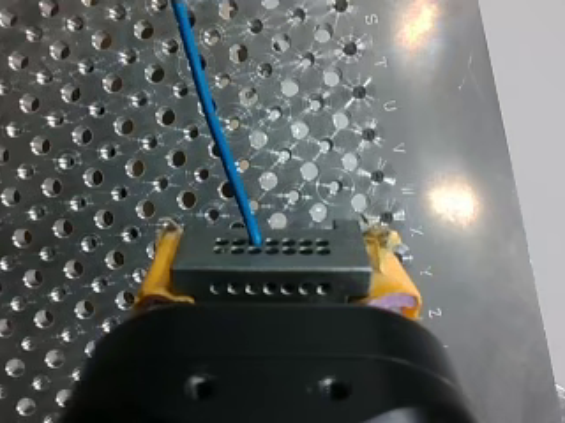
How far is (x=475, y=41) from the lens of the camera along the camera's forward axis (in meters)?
0.262

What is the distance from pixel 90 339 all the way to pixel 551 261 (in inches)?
9.19

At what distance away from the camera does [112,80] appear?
25.7 cm

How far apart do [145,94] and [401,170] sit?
130mm

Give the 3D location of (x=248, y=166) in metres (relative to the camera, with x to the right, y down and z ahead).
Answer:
(-0.017, -0.023, 0.266)

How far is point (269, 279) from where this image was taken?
4.30 inches

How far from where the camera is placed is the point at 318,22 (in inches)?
10.09

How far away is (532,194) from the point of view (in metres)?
0.269

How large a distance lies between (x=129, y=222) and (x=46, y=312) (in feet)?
0.198

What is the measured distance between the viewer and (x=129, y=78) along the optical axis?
10.01 inches

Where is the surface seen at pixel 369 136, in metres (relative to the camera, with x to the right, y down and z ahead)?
(0.043, -0.037, 0.262)

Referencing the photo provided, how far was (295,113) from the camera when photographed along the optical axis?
260 millimetres

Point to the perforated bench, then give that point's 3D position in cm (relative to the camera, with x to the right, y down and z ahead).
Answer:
[4, 177], at (-13.3, -1.6, 25.4)

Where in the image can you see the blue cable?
(219, 133)

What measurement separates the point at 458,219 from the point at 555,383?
0.321ft

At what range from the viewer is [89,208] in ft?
0.843
